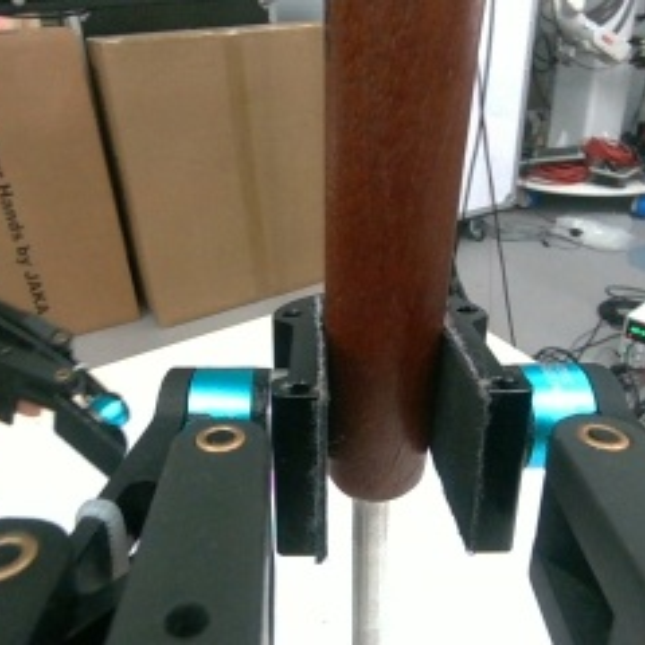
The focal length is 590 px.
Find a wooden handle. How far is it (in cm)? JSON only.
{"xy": [399, 44], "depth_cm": 6.9}
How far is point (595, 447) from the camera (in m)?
0.06
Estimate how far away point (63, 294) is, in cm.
187.4
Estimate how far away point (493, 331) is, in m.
1.90
